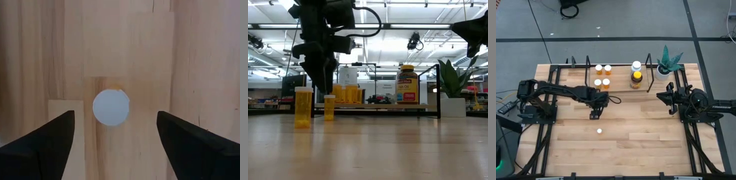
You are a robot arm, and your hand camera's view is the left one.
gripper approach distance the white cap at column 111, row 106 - 1.3 centimeters.
